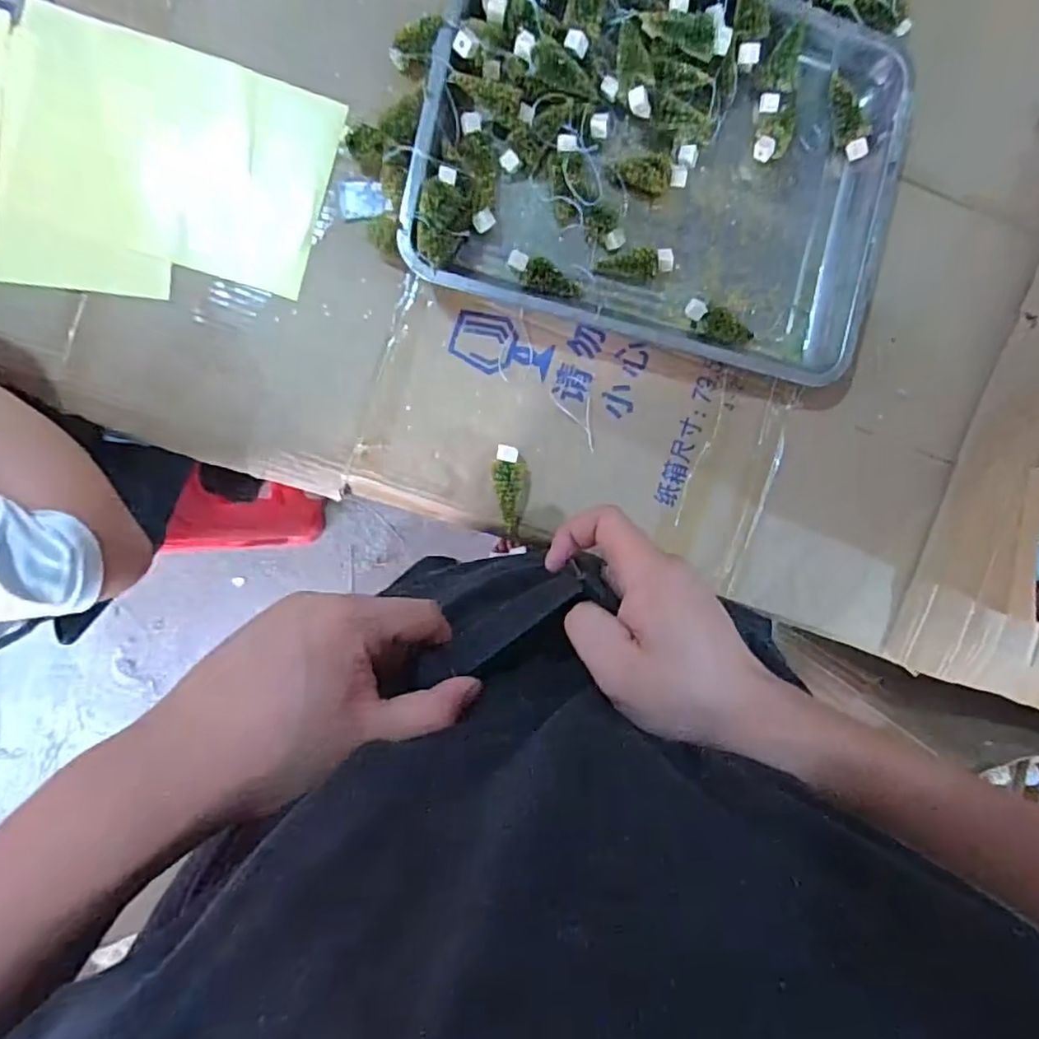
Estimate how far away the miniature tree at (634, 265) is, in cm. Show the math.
Opposite edges: (595, 263), (675, 263)
Physical span ≈ 7.8 cm
Span in the image = 675 − 595 = 80 px
Focal length ≈ 640 px
Depth = focal length × physical span / span in the image = 640 × 7.8 / 80 = 62.4 cm
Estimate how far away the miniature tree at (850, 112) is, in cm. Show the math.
Opposite edges: (842, 76), (850, 162)
Physical span ≈ 8.7 cm
Span in the image = √((850 − 842)² + (162 − 76)²) = 86 px
Depth = focal length × physical span / span in the image = 640 × 8.7 / 86 = 64.7 cm
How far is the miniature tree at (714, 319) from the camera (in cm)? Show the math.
Opposite edges: (683, 313), (753, 337)
Physical span ≈ 7.4 cm
Span in the image = √((753 − 683)² + (337 − 313)²) = 74 px
Depth = focal length × physical span / span in the image = 640 × 7.4 / 74 = 64.0 cm
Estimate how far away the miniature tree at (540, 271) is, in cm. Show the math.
Opposite edges: (507, 265), (581, 290)
Physical span ≈ 7.5 cm
Span in the image = √((581 − 507)² + (290 − 265)²) = 78 px
Depth = focal length × physical span / span in the image = 640 × 7.5 / 78 = 61.5 cm
